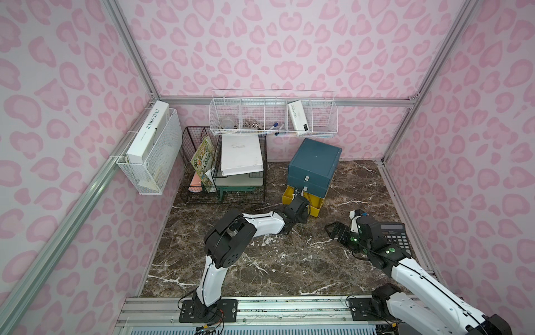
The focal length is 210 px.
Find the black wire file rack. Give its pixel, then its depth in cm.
(221, 169), 86.4 cm
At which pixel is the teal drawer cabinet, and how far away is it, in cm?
(316, 162), 91.5 cm
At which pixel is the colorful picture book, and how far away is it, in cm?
(203, 162), 101.0 cm
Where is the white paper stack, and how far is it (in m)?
(243, 155), 0.911 m
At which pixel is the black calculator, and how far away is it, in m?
(397, 232), 0.913 m
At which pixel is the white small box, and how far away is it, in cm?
(300, 121), 93.9 cm
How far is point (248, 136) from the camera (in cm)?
101.3
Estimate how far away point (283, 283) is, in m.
0.812
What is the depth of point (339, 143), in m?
1.179
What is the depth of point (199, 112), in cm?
103.7
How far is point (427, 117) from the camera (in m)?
0.948
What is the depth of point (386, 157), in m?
1.233
